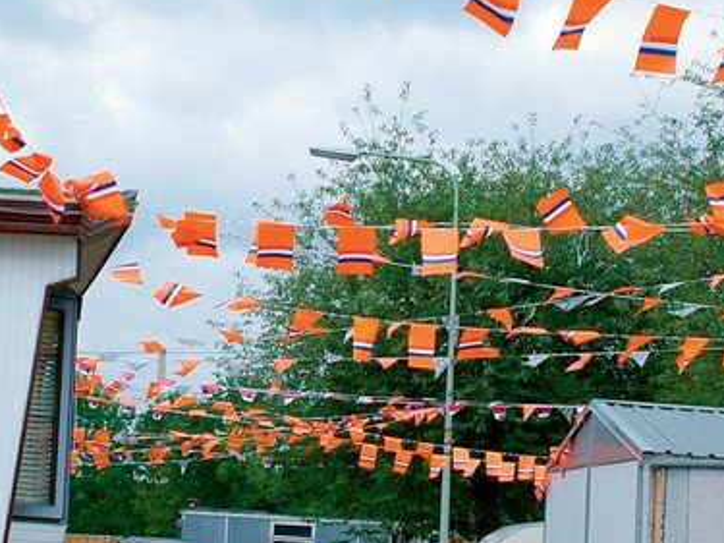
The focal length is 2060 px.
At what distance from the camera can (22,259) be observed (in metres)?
13.7

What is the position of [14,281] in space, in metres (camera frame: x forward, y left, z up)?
(13.70, 2.30, -0.07)

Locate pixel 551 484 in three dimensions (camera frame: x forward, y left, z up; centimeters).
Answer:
(3018, -278, -312)

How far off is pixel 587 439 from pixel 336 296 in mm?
18928

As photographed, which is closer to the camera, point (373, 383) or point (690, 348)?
point (690, 348)

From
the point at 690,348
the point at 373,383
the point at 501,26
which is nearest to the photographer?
the point at 501,26

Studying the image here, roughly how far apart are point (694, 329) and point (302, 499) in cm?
1579

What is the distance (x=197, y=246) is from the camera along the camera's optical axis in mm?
20113

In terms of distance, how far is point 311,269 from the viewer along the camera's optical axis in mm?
52701

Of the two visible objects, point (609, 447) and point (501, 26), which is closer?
point (501, 26)

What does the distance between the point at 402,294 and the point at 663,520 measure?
17434 millimetres

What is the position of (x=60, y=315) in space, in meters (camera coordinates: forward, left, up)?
(14.67, 2.14, -0.32)

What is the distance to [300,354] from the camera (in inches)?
1788

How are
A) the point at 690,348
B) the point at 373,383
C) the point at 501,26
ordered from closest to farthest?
the point at 501,26 < the point at 690,348 < the point at 373,383

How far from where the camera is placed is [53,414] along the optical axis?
14821mm

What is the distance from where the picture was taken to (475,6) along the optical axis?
1287 centimetres

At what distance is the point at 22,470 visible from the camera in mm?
14434

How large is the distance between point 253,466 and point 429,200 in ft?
31.9

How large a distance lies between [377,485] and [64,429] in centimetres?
2937

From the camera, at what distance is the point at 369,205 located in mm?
46348

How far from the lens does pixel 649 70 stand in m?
13.8

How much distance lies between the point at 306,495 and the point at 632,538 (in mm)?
26961
